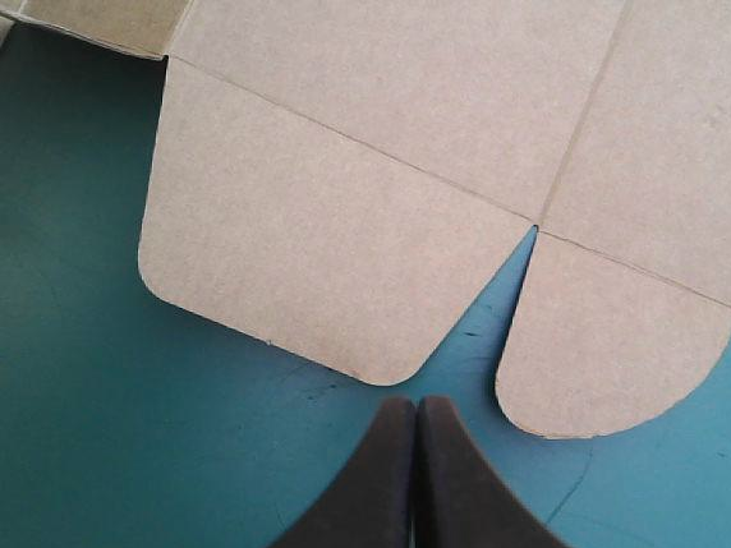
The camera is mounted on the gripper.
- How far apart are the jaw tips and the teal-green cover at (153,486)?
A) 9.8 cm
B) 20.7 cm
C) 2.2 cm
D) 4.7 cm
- B)
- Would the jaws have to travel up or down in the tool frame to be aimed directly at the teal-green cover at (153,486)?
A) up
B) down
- B)
